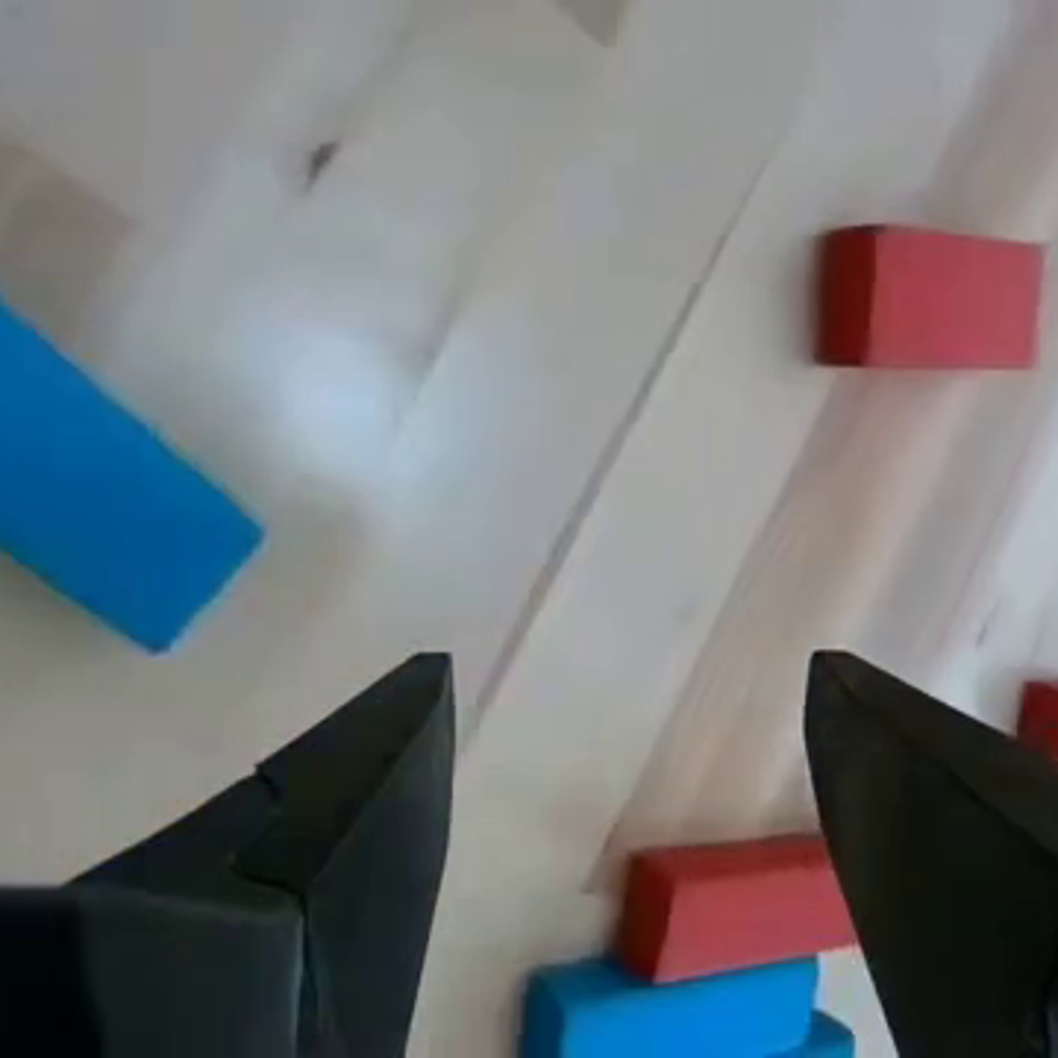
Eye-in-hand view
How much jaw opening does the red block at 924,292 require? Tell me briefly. Looks like 1.1in.
